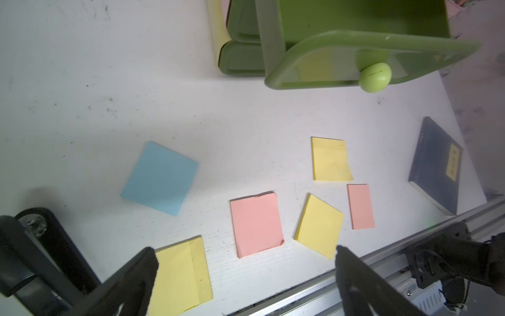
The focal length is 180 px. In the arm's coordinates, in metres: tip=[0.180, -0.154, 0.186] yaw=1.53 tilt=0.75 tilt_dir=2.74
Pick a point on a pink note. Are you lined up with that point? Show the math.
Pink note: pixel (360, 202)
Going straight down, the gripper lands at: (212, 220)
Offset right in the image: about 0.280 m
Offset up in the image: about 0.021 m
Image right, in the arm's axes = (cos(yaw), sin(yaw)) = (cos(1.53), sin(1.53)) = (0.041, 0.999)
Image up, in the arm's axes = (-sin(yaw), cos(yaw)) = (-0.999, 0.041)
Move = offset right * image right + offset up * image up = 0.280 * (0.041, 0.999) + 0.021 * (-0.999, 0.041) = (-0.009, 0.281) m
Target = tip + move = (0.180, -0.154) + (-0.009, 0.281) = (0.171, 0.127) m
Distance to move = sqrt((-0.009)^2 + 0.281^2) = 0.281 m
Lined up (within 0.02 m)? 0.281 >= 0.02, so no
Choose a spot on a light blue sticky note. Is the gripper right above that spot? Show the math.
Light blue sticky note: pixel (160, 181)
Going straight down, the gripper lands at: (212, 220)
Offset right in the image: about -0.074 m
Offset up in the image: about 0.052 m
Image right, in the arm's axes = (cos(yaw), sin(yaw)) = (cos(1.53), sin(1.53)) = (0.041, 0.999)
Image up, in the arm's axes = (-sin(yaw), cos(yaw)) = (-0.999, 0.041)
Move = offset right * image right + offset up * image up = -0.074 * (0.041, 0.999) + 0.052 * (-0.999, 0.041) = (-0.055, -0.072) m
Target = tip + move = (0.180, -0.154) + (-0.055, -0.072) = (0.125, -0.226) m
Distance to move = sqrt((-0.055)^2 + (-0.072)^2) = 0.091 m
Lined up (within 0.02 m)? 0.091 >= 0.02, so no
